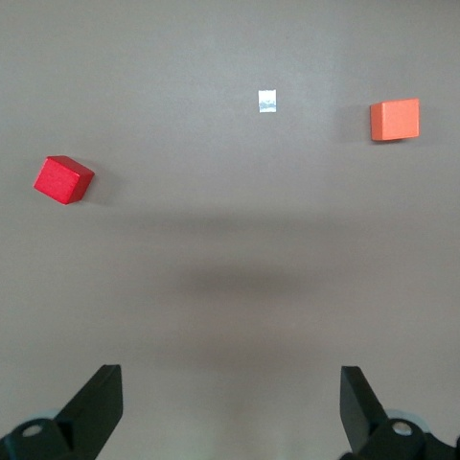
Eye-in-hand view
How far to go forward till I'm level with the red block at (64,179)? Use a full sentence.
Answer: For the fingertips to be even with the red block at (64,179), the arm must advance 13.8 inches.
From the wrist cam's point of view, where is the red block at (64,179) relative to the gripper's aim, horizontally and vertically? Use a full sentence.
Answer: To center the red block at (64,179) on the tool axis, the gripper moves 9.9 inches to the left and 4.2 inches up.
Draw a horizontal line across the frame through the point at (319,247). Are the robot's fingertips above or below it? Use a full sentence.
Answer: In the frame, the robot's fingertips are below the point at (319,247).
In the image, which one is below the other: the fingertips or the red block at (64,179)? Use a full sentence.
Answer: In the image, the fingertips are below the red block at (64,179).
